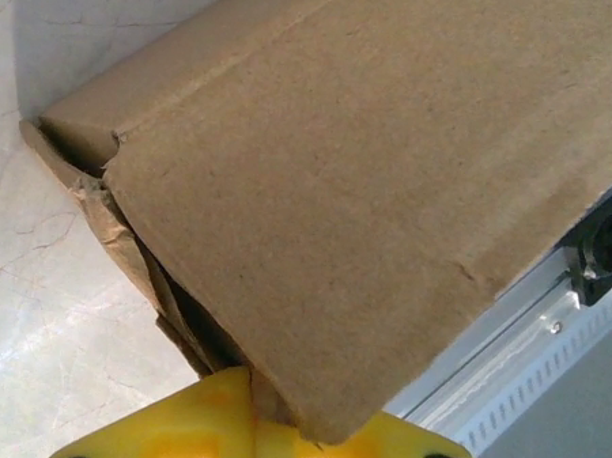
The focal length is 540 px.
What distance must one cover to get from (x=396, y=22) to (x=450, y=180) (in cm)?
3.6

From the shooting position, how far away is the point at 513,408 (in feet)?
1.46

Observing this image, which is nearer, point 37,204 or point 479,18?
point 479,18

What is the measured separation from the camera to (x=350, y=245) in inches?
3.39

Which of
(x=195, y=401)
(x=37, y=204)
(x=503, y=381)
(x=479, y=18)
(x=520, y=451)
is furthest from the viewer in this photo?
(x=520, y=451)

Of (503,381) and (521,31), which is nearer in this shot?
(521,31)

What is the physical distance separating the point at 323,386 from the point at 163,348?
0.20m

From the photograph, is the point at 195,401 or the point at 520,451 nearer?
the point at 195,401

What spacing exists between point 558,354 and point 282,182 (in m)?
0.44

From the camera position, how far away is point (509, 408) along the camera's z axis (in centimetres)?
44.1

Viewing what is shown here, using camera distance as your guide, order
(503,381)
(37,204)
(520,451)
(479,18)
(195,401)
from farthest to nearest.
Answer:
(520,451) > (503,381) > (37,204) > (479,18) > (195,401)

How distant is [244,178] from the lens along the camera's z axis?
0.09 m

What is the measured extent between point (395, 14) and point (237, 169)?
48 mm

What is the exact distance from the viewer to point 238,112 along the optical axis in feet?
0.31

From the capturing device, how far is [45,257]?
0.22 m

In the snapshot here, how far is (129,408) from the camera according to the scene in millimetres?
260

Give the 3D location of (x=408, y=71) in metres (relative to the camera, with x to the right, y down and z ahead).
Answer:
(0.019, -0.030, 0.102)

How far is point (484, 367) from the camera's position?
1.341ft

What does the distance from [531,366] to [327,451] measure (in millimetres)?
412

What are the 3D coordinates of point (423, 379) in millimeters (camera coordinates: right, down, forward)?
(78, 101, 375)

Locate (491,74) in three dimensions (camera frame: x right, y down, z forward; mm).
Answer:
(35, -30, 105)

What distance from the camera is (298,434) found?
7.3 cm
